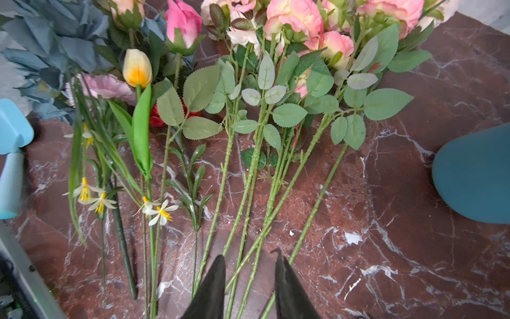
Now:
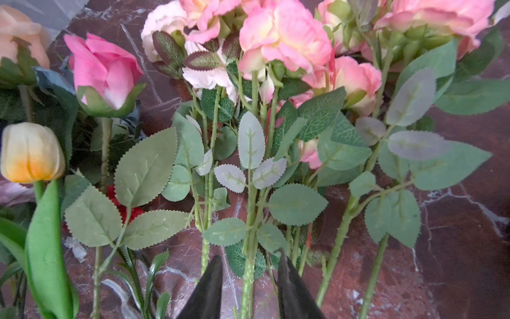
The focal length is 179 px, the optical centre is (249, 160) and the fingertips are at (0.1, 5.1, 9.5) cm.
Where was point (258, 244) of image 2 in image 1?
[263, 137]
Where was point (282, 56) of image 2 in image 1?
[290, 21]
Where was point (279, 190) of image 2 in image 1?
[280, 107]
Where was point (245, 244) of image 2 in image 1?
[256, 134]
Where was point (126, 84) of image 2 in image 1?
[194, 33]
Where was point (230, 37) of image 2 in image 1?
[261, 11]
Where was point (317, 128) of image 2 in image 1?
[306, 66]
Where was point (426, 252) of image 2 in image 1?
[372, 166]
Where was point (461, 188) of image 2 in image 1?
[404, 130]
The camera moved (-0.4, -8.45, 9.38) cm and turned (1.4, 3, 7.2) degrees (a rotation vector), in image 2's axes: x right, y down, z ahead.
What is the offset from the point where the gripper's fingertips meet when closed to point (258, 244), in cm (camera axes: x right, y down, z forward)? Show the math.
Match in image 1: (263, 137)
Lens distortion: small, but non-square pixels can throw off triangulation
Depth ~ 17.2 cm
Right of the camera ~ 0.9 cm
Down from the camera ~ 7.4 cm
Offset = (right, down, depth) - fingertips = (0.9, 7.4, 17.2) - (0.1, 5.1, 9.5) = (0.8, 2.3, 7.7) cm
Between the fingers? no
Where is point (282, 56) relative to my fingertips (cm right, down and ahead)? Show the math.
Match in image 1: (290, 21)
Lens distortion: small, but non-square pixels can throw off triangulation
Depth ~ 12.3 cm
Right of the camera ~ 2.3 cm
Down from the camera ~ -6.7 cm
Offset = (right, down, depth) - fingertips = (2.3, -6.7, 12.3) - (0.1, 5.1, 9.5) = (2.2, -11.8, 2.8) cm
Between the fingers? no
